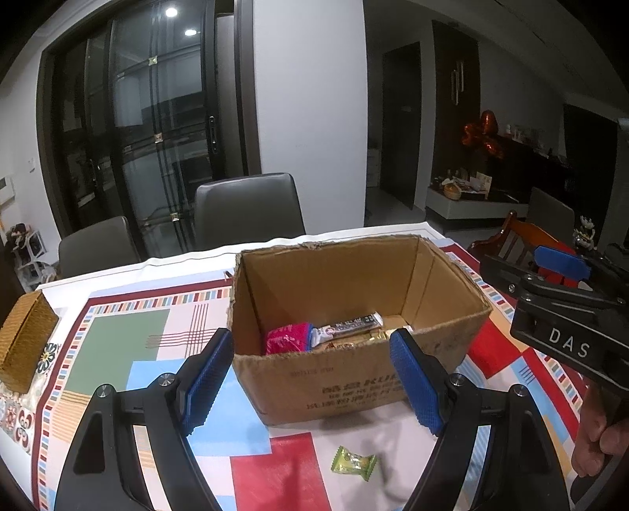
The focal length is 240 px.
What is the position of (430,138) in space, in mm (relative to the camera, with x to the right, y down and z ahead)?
(1222, -1327, 2017)

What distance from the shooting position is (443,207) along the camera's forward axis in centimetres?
204.9

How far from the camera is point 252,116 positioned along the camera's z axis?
1021 millimetres

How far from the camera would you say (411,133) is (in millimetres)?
2332

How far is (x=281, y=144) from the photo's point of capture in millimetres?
1129

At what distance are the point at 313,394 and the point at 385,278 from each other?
0.187 m

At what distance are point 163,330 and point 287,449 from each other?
0.953 ft

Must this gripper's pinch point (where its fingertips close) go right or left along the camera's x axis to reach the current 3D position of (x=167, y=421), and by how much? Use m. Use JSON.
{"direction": "left", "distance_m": 0.044}

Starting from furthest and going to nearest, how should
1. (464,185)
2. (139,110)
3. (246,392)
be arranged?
(464,185), (139,110), (246,392)

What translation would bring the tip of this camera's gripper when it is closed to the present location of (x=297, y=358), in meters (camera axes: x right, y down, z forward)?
(-0.010, 0.026, 0.024)

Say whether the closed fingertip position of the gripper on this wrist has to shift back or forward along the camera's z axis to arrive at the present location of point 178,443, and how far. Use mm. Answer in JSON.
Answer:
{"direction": "back", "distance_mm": 83}

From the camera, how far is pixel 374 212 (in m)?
2.619

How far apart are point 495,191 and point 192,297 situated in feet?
10.352

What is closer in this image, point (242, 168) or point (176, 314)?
point (176, 314)

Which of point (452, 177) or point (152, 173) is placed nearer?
point (152, 173)

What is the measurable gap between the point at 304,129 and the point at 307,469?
130.1cm

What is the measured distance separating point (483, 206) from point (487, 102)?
129.0 cm

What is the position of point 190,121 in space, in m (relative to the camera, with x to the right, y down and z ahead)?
(-0.672, -0.804, 1.033)

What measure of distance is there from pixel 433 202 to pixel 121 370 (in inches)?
102.70

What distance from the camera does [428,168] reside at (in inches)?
86.65

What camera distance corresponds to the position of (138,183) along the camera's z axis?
1.141 m

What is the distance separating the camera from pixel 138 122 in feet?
3.050

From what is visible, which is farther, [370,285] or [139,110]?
[139,110]

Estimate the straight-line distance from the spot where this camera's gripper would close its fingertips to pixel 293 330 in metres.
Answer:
0.185

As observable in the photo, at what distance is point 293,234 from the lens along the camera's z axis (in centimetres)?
84.6

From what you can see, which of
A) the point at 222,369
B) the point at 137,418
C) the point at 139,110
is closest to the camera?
the point at 137,418

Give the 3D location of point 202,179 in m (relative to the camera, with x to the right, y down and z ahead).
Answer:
(-0.642, -0.518, 1.247)
